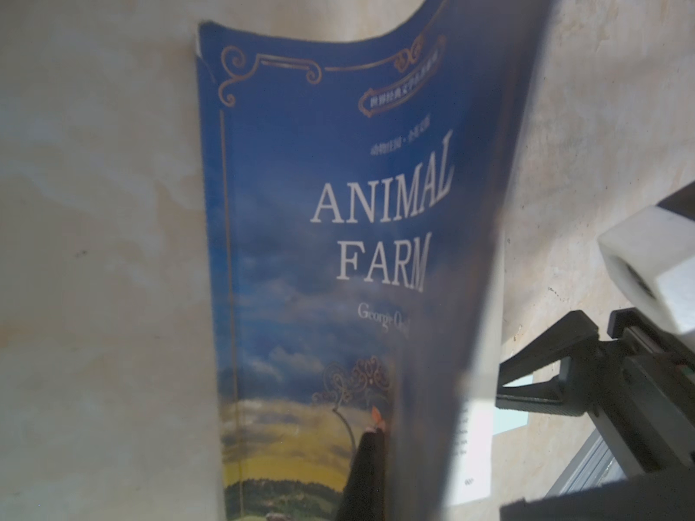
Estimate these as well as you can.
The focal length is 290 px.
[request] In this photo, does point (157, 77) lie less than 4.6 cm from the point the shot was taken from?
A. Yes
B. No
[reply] B.
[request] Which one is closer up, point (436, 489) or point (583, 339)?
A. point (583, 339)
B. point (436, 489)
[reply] B.
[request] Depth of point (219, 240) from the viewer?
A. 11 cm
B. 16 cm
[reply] A.
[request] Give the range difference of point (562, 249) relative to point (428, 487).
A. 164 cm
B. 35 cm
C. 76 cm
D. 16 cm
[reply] D.
